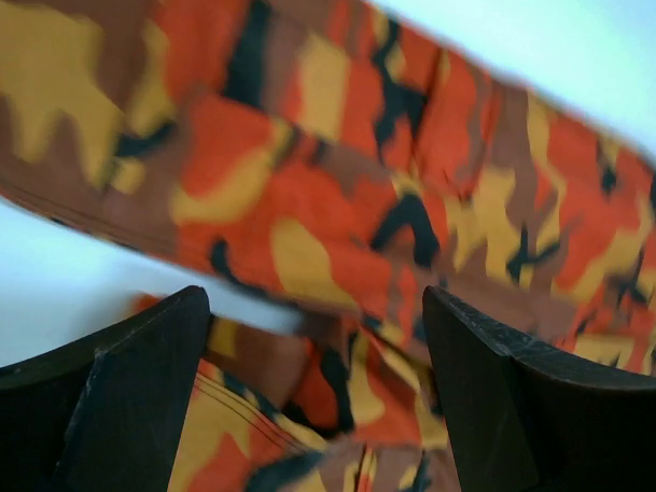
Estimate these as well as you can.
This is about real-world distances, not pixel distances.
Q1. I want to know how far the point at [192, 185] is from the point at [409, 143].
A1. 6.5 inches.

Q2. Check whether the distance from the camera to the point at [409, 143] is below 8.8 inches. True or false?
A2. False.

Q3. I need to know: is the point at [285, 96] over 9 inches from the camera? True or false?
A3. True.

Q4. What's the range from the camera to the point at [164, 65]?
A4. 10.4 inches.

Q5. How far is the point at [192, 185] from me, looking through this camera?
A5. 11.0 inches.

